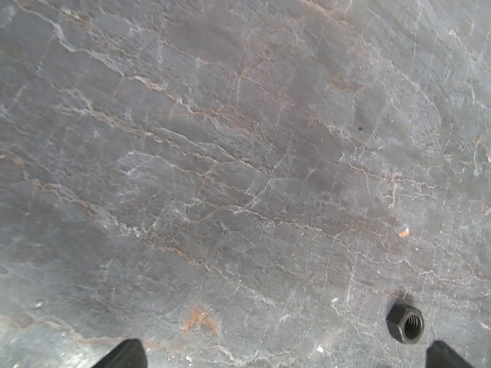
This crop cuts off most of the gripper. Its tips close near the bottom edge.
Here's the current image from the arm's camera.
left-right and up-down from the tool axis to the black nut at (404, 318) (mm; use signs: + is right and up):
79, -56
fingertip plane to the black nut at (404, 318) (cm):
6.5
